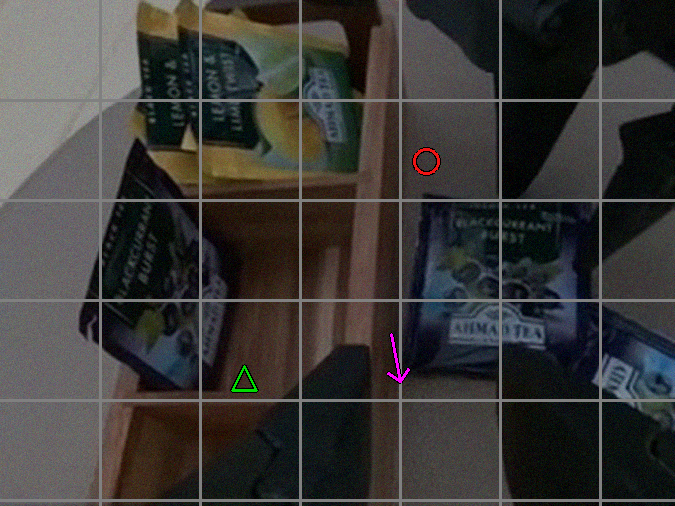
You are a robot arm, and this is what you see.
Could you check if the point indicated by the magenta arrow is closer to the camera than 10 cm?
Nope.

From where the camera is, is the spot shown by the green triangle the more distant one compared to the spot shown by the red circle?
Nope.

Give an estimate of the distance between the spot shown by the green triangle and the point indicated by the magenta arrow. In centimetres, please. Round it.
6 cm.

